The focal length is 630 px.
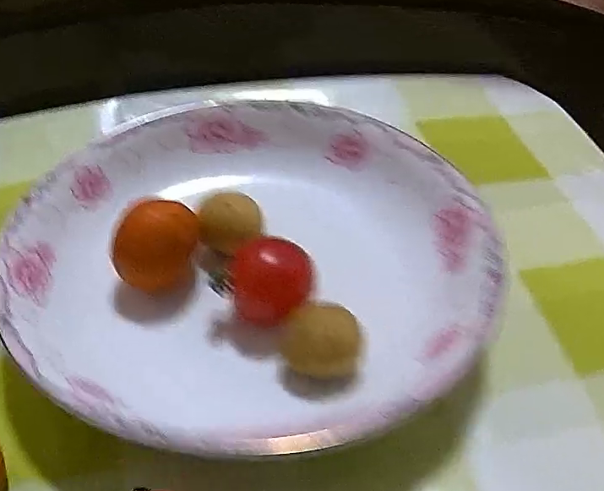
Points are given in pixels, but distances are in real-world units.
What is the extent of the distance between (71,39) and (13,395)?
0.214 meters

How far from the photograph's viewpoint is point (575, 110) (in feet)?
1.298

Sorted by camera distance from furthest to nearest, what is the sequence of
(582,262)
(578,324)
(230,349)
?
(582,262), (578,324), (230,349)

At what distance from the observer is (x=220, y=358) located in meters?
0.211

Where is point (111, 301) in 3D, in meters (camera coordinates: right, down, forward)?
(-0.071, 0.020, 0.227)

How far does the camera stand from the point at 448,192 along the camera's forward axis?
248mm

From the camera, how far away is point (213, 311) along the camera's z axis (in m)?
0.226

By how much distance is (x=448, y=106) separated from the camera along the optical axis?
34.5 centimetres

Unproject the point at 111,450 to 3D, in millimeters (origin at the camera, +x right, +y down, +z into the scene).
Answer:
(-61, 65, 187)

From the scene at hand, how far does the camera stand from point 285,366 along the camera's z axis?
208 mm

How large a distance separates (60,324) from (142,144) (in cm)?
9.9

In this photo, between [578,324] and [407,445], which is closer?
[407,445]

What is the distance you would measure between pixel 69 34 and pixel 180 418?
239mm

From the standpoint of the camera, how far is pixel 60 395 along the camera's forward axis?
162 mm

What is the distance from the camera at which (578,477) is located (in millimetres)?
186

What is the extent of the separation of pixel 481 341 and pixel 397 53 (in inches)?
9.00

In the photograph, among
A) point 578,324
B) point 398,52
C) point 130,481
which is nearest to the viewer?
point 130,481

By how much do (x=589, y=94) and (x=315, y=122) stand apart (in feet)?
0.734

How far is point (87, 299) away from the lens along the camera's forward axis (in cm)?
22.5

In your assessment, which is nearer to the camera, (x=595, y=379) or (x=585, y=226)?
(x=595, y=379)

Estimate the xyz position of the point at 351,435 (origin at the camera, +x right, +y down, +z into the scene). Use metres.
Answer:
(0.014, 0.049, 0.158)

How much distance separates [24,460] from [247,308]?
9.1cm

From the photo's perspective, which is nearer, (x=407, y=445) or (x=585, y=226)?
(x=407, y=445)
